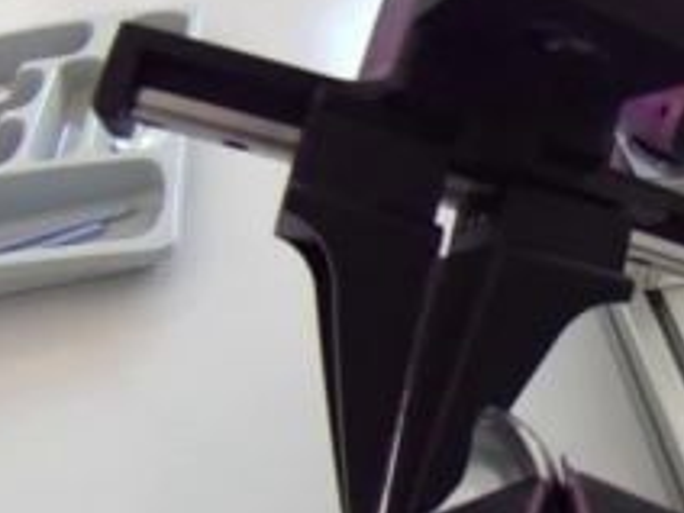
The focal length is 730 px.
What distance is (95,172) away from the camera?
481 millimetres

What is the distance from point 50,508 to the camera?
0.364 meters

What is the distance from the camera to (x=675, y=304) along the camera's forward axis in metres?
0.353

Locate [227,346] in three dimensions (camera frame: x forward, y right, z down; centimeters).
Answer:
(41.7, -6.7, 5.0)

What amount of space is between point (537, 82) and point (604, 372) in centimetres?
28.5

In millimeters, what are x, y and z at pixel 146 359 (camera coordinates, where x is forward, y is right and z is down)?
(419, -117, 58)

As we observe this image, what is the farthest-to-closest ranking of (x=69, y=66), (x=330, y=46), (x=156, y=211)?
1. (x=330, y=46)
2. (x=69, y=66)
3. (x=156, y=211)

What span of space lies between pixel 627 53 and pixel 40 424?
38.9 centimetres

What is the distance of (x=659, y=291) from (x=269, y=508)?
0.233 m

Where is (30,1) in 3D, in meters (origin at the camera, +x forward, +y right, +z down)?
(0.746, -0.369, -0.281)

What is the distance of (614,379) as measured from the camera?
1.228 ft

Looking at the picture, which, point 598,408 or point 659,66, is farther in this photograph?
point 598,408

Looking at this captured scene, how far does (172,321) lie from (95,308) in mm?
57

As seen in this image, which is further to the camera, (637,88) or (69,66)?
(69,66)

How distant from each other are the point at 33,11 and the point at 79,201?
361 millimetres

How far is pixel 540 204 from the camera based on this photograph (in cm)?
14.4

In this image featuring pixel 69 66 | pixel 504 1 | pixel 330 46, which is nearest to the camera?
pixel 504 1

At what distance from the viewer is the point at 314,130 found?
0.139 meters

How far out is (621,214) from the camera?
148 millimetres

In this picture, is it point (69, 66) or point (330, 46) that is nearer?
point (69, 66)

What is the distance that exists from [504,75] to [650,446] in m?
0.282

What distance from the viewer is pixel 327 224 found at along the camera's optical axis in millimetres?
137

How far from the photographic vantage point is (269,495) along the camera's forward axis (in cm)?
35.7
